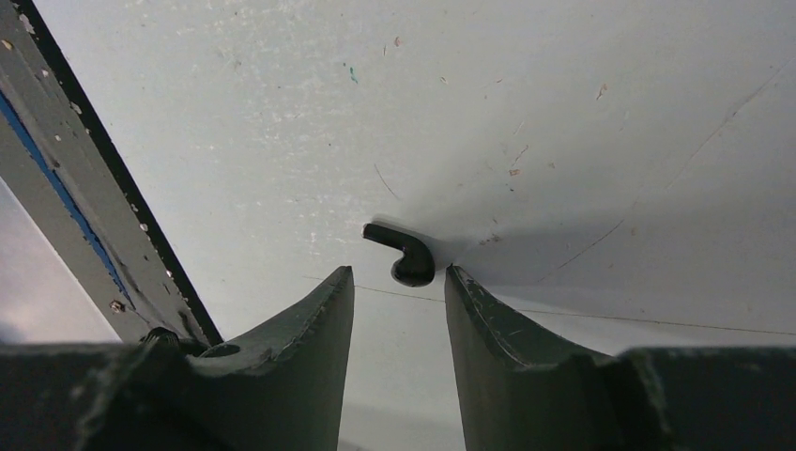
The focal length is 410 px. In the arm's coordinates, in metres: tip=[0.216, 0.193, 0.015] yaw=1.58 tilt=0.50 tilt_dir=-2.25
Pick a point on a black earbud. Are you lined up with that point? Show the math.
Black earbud: pixel (413, 268)
Where the gripper would land: (404, 267)
Offset right in the picture ≈ 0.004 m
Offset up in the picture ≈ 0.001 m
Picture right, in the arm's axes = (cos(yaw), sin(yaw)) = (cos(1.58), sin(1.58)) = (-0.009, 1.000)
Picture up, in the arm's axes = (-sin(yaw), cos(yaw)) = (-1.000, -0.009)
Move = offset right * picture right + offset up * picture up = 0.004 * (-0.009, 1.000) + 0.001 * (-1.000, -0.009) = (-0.001, 0.004) m
New position = tip + move = (0.216, 0.193) + (-0.001, 0.004) = (0.215, 0.197) m
Distance to move = sqrt((-0.001)^2 + 0.004^2) = 0.004 m
Lined up (within 0.02 m)? 0.004 < 0.02, so yes
